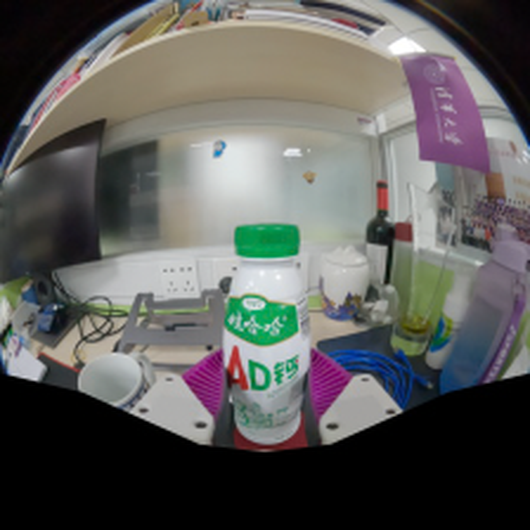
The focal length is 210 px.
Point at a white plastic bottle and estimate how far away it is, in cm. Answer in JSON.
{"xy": [268, 337], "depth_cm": 9.3}
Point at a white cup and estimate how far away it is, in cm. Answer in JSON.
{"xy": [117, 379], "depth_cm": 13.6}
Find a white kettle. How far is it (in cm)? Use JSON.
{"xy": [344, 273], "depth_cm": 33.9}
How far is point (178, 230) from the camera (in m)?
0.411
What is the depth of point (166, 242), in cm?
41.3
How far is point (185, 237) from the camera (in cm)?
41.7
